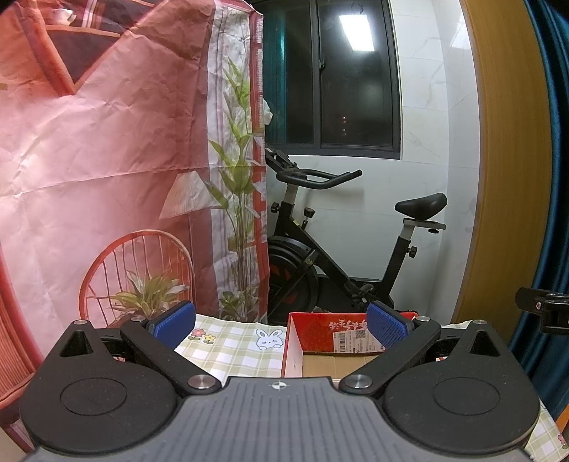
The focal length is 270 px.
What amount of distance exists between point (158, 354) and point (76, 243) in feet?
1.76

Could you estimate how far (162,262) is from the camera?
0.69 m

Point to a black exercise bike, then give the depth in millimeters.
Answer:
[323, 259], 1322 millimeters

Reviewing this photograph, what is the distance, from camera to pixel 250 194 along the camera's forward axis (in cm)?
109.3

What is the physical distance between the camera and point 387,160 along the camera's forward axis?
1.35 metres

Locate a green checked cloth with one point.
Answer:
(235, 348)

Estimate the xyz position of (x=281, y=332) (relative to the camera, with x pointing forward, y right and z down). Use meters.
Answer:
(0.725, -0.005, 0.267)

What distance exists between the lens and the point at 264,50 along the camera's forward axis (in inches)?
64.57

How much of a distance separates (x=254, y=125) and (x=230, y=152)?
8.15 inches

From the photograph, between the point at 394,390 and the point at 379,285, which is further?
the point at 379,285

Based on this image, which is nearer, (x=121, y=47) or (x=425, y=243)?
(x=121, y=47)

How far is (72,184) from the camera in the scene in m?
0.41

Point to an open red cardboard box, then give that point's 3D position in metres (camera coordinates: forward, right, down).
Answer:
[319,325], at (0.592, 0.086, 0.203)

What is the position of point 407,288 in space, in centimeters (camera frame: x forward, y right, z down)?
(147.1, 75.6, 30.2)

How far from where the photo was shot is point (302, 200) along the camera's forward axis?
1.59 meters

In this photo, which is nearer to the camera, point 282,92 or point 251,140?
point 251,140

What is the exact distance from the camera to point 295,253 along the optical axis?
4.390 ft

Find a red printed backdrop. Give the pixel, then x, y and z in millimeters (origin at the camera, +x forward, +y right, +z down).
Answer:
(107, 159), at (478, -392, -177)

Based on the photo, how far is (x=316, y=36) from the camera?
4.617ft

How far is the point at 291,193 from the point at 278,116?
746 mm

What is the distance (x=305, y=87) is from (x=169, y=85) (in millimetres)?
1220
